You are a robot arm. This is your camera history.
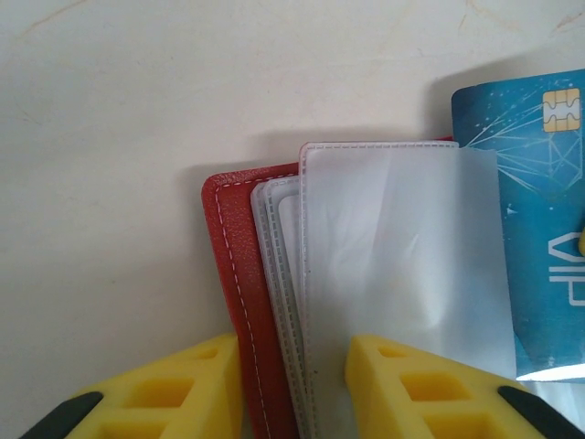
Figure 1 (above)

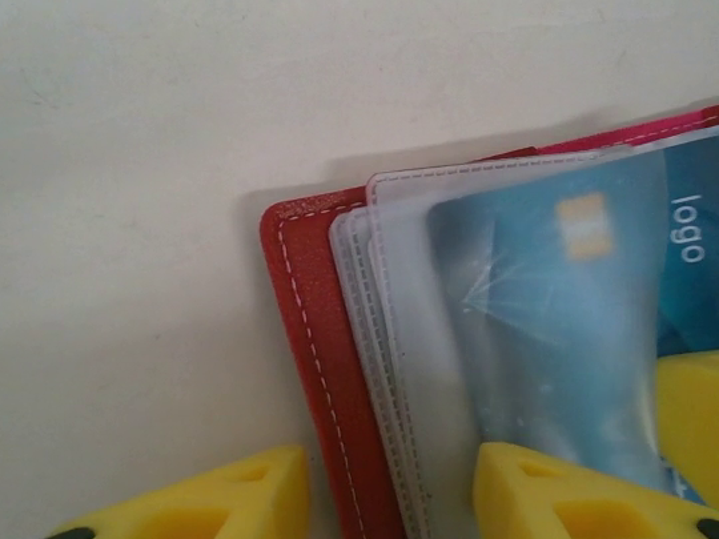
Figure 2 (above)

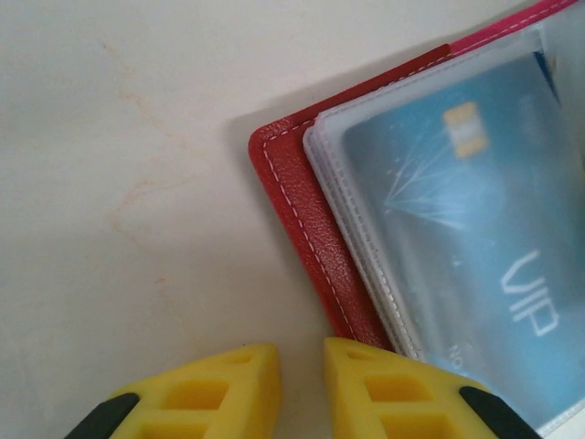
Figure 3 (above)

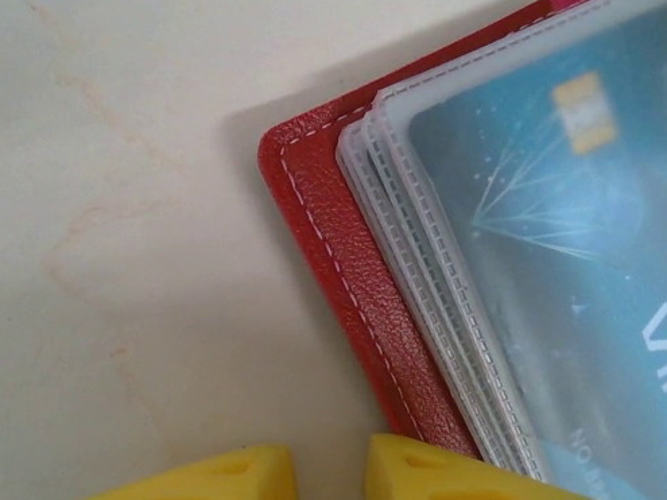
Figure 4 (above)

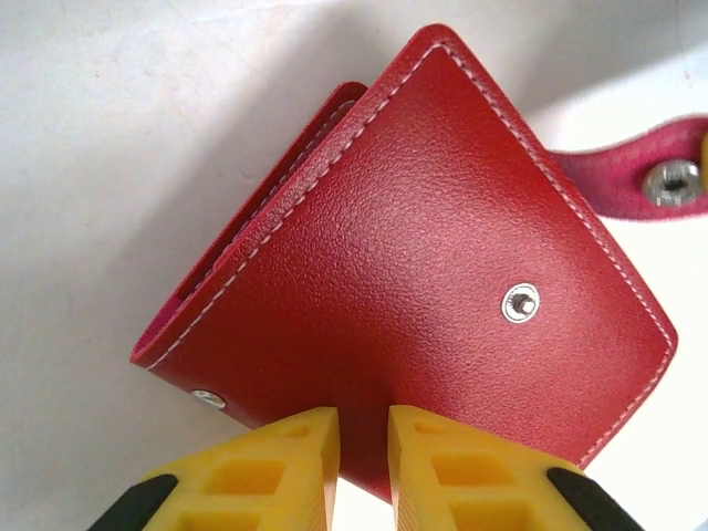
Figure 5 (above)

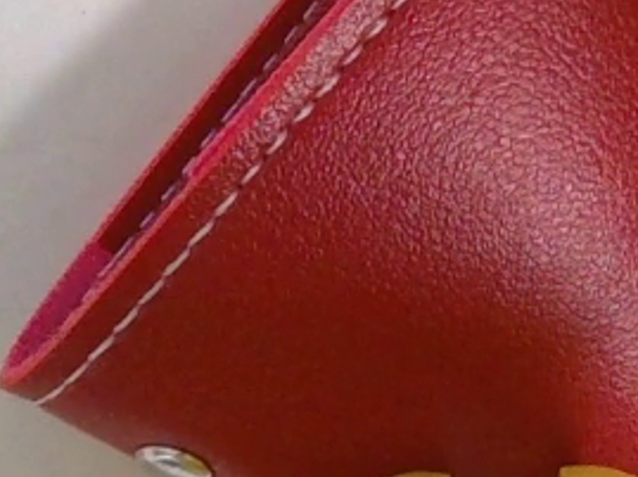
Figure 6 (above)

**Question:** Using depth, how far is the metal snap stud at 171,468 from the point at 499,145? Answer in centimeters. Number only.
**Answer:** 3.9

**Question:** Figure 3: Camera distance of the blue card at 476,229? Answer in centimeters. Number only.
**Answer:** 7.9

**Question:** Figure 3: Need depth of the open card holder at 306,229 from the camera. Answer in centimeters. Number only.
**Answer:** 8.0

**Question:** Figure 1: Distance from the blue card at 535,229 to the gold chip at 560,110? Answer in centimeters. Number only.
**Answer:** 3.2

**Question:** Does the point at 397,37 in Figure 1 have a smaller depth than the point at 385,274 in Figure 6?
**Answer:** No.

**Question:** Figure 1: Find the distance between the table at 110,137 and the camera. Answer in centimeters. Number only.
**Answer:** 9.3

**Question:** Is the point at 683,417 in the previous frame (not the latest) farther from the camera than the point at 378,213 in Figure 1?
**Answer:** Yes.

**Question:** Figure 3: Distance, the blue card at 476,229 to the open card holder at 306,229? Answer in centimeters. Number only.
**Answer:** 3.8

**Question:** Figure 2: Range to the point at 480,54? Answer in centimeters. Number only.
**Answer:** 10.8

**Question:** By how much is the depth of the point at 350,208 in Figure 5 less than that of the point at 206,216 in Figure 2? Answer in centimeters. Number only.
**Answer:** 2.0

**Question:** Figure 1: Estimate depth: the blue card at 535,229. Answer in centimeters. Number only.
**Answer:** 9.4

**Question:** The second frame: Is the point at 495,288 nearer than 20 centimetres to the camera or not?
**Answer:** Yes.

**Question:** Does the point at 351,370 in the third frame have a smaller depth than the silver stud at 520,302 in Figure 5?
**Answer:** Yes.

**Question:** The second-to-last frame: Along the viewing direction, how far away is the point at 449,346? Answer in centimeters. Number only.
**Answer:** 8.9

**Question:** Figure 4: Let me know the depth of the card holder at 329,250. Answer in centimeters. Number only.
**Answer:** 8.3

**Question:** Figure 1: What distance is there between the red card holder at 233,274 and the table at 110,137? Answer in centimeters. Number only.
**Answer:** 4.8

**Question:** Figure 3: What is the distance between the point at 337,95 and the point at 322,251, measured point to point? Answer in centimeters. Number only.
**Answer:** 3.7

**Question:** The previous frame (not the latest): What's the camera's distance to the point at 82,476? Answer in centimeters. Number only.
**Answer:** 8.7

